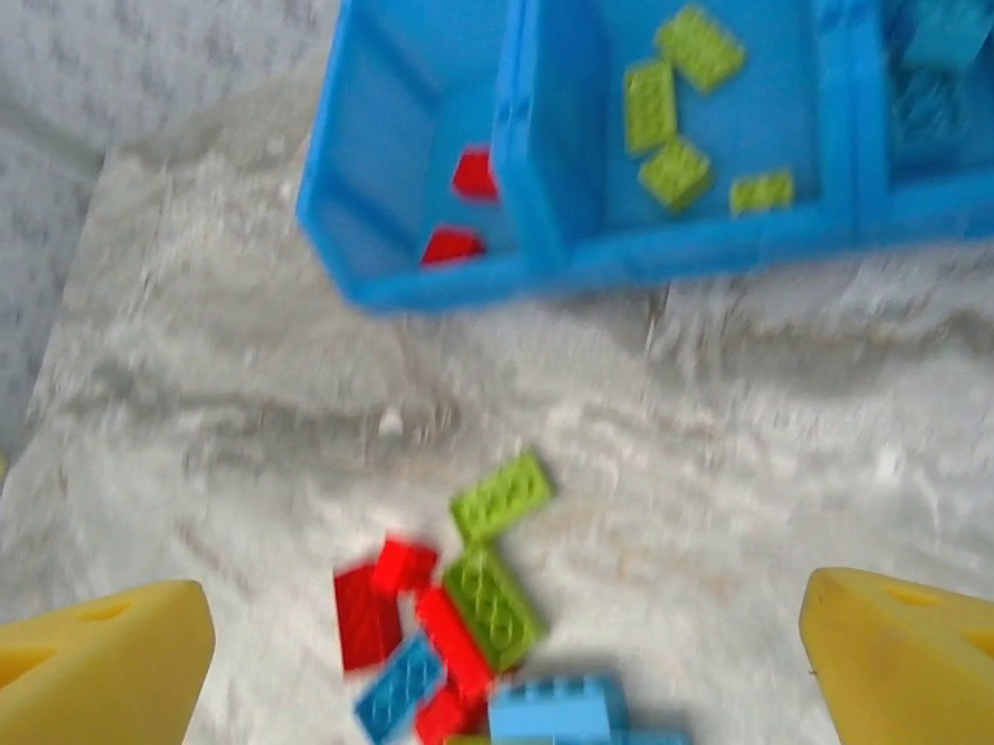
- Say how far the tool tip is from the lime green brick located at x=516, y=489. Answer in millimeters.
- The gap is 273 mm.
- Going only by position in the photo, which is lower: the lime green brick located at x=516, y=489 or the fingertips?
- The fingertips are lower in the photo.
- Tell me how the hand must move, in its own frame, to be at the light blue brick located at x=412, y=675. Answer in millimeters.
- Using the gripper's own axes, the move from the fingertips to the light blue brick located at x=412, y=675 is 50 mm to the left, 231 mm down and 169 mm forward.
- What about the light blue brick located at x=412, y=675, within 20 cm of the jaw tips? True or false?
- false
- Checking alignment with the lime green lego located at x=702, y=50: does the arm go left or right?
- Looks like right.
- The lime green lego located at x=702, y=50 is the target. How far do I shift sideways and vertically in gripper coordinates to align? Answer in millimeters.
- Aligning the claw with the lime green lego located at x=702, y=50 in the gripper's own frame takes 133 mm to the right and 95 mm up.
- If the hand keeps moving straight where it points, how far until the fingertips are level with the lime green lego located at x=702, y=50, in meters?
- 0.374 m from the fingertips.
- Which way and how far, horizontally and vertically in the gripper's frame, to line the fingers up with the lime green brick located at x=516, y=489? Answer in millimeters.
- You'd move 10 mm to the right and 147 mm down.
